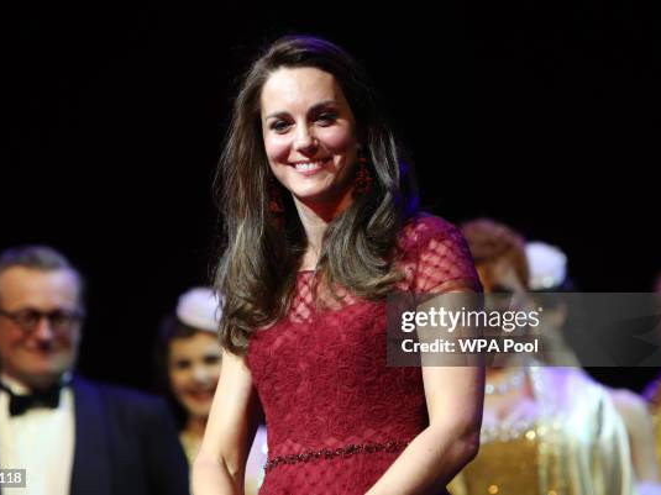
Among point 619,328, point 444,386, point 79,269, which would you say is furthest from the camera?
point 79,269

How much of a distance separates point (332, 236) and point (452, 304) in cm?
41

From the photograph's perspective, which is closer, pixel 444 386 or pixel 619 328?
pixel 444 386

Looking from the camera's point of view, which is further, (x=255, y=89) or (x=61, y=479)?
(x=61, y=479)

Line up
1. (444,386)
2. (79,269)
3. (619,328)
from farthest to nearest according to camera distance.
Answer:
(79,269)
(619,328)
(444,386)

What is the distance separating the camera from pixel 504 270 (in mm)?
8940

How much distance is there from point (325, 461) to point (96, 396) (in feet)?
15.3

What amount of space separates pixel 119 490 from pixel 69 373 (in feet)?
2.79

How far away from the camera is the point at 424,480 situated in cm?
459

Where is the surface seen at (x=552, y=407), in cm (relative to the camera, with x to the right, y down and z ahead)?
(81, 59, 925)

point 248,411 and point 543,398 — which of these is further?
point 543,398

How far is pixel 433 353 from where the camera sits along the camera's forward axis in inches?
188

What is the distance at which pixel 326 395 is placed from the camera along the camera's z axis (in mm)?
4965

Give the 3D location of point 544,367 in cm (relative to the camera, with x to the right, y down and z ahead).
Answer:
(80, 45, 941)

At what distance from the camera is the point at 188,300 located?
1089 centimetres

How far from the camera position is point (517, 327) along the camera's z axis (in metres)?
6.42

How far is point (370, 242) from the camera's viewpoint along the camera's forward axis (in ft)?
16.7

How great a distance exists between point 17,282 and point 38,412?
556mm

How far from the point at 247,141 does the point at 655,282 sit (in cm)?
591

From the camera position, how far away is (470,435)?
15.4ft

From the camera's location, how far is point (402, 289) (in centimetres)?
493

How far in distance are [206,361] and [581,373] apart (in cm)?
197

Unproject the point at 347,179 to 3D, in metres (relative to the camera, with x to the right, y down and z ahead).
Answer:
(0.04, -0.14, 5.24)
